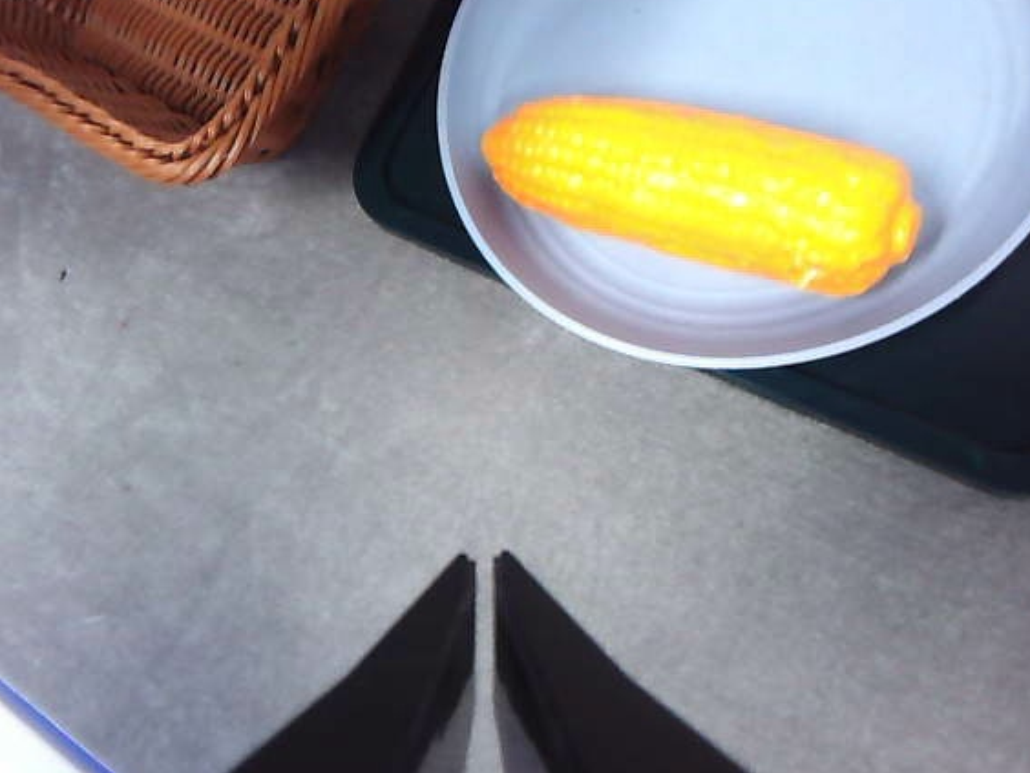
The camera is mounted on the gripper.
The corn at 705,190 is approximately 4.4 centimetres in width.
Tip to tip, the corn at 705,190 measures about 13.6 centimetres.
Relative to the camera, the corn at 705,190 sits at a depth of 24.1 centimetres.
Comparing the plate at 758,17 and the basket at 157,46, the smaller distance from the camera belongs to the plate.
